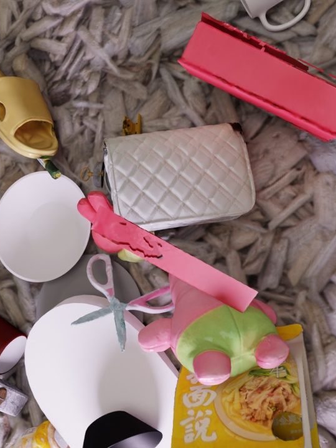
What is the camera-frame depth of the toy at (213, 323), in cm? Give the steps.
Edges: (169, 292), (289, 354)
True span parallel to the image plane ~ 17.2 cm
Span in the image = sqrt((289 - 169)**2 + (354 - 292)**2) = 135 px
Focal length ~ 570 px
Depth = focal length * true span / span in the image = 570 * 17.2 / 135 = 72.6 cm
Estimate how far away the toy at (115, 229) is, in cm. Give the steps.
Edges: (87, 195), (160, 258)
True span parallel to the image plane ~ 14.0 cm
Span in the image = sqrt((160 - 87)**2 + (258 - 195)**2) = 96 px
Depth = focal length * true span / span in the image = 570 * 14.0 / 96 = 83.1 cm
